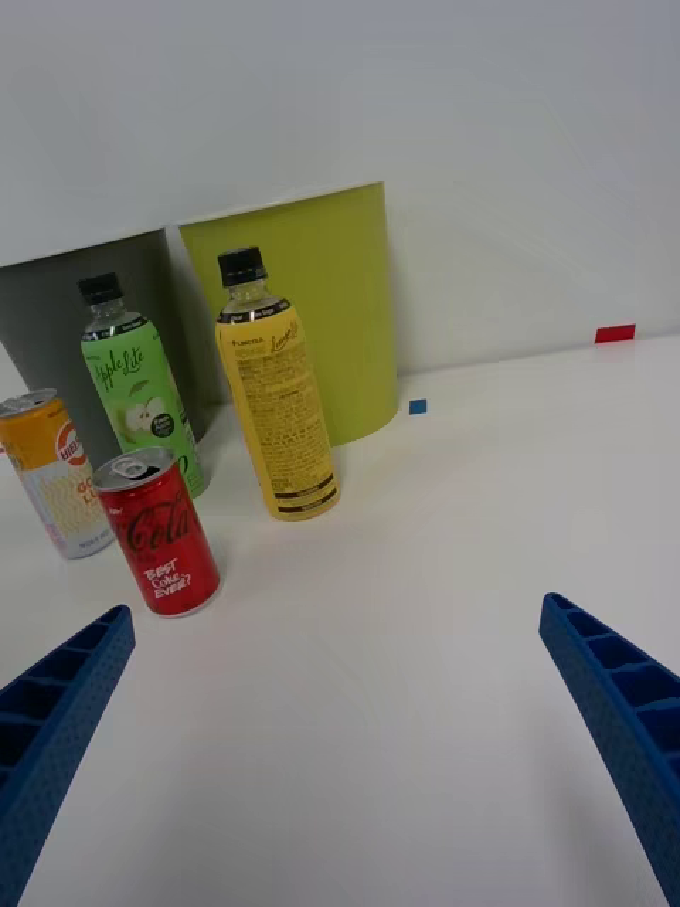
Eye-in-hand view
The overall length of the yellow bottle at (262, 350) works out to 21 cm.
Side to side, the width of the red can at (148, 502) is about 5 cm.
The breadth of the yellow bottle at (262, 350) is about 6 cm.
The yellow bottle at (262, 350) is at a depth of 38 cm.
